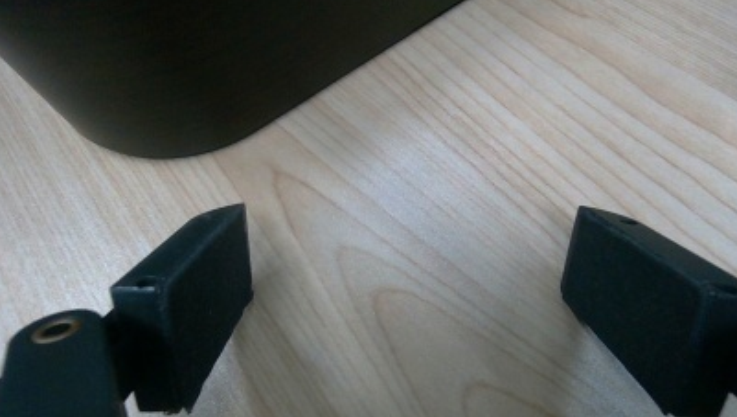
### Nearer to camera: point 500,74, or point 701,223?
point 701,223

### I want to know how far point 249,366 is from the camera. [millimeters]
around 92 millimeters

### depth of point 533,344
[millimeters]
around 94 millimeters

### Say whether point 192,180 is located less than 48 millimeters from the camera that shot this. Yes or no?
no

